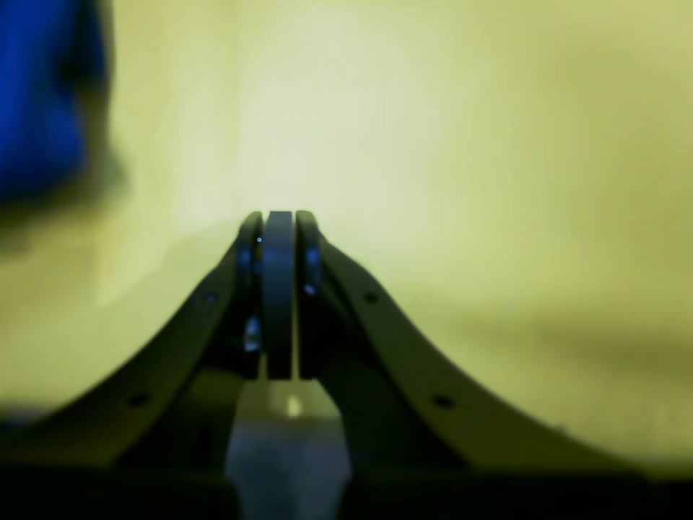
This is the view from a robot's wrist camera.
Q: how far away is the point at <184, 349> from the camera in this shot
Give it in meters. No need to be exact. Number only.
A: 0.07
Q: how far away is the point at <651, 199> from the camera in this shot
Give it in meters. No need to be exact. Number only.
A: 0.15
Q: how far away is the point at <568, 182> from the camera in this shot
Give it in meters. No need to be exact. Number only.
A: 0.15
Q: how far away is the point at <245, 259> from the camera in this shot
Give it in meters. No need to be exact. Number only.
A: 0.10
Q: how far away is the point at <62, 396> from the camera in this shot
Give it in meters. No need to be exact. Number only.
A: 0.14
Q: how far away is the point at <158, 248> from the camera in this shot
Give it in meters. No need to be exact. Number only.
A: 0.14
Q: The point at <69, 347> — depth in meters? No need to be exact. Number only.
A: 0.14
